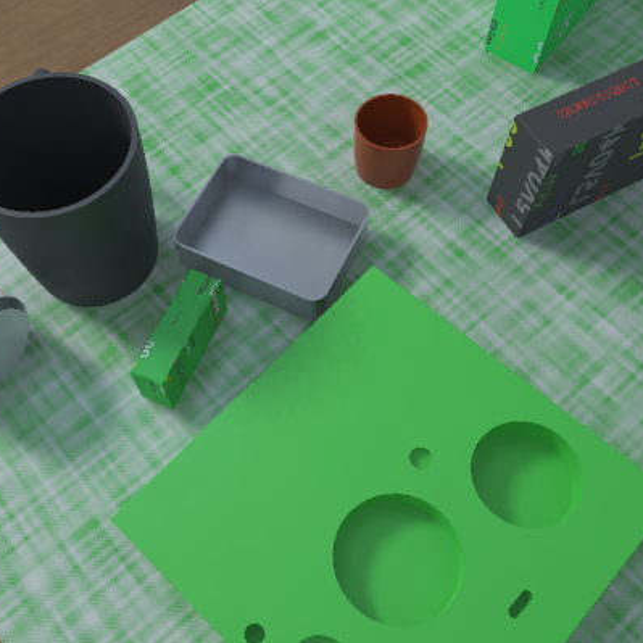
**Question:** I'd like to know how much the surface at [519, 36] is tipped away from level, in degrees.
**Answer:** approx. 90 degrees

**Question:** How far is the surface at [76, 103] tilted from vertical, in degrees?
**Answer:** approx. 2 degrees

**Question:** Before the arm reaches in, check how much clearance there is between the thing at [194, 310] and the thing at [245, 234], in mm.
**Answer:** approx. 13 millimeters

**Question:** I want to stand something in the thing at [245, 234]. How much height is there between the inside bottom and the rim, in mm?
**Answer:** approx. 20 millimeters

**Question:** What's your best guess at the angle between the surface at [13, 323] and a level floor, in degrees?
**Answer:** approx. 90 degrees

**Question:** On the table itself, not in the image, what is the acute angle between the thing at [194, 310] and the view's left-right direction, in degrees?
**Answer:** approx. 67 degrees

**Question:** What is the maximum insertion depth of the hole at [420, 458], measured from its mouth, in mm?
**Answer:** approx. 4 millimeters

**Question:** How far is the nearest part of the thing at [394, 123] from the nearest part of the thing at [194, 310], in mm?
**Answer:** approx. 106 millimeters

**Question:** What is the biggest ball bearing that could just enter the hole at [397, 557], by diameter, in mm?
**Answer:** approx. 54 millimeters

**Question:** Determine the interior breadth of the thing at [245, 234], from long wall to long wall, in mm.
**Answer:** approx. 61 millimeters

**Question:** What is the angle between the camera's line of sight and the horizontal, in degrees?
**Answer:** approx. 63 degrees

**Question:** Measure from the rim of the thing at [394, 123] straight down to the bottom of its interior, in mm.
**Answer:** approx. 30 millimeters

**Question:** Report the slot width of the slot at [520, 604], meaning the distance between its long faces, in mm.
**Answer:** approx. 5 millimeters

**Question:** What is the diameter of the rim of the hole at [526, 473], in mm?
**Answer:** approx. 48 millimeters

